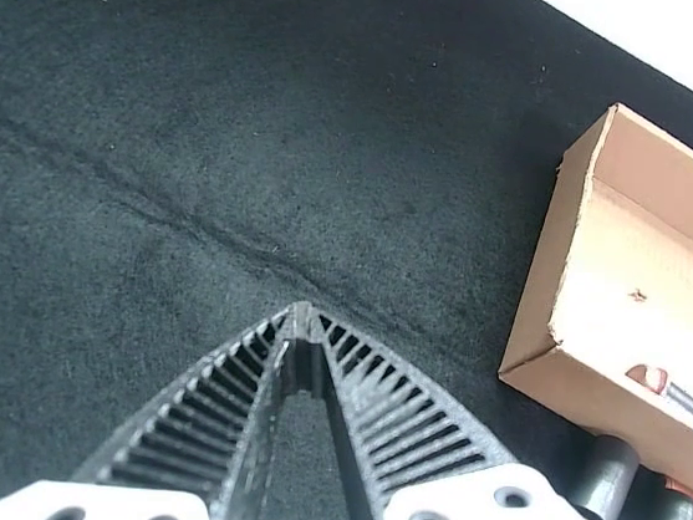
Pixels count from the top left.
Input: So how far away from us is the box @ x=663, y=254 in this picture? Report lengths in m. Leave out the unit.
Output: 0.29
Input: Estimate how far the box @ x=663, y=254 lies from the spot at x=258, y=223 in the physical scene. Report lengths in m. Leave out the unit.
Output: 0.21
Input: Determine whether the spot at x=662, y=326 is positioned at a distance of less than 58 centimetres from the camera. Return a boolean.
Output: true
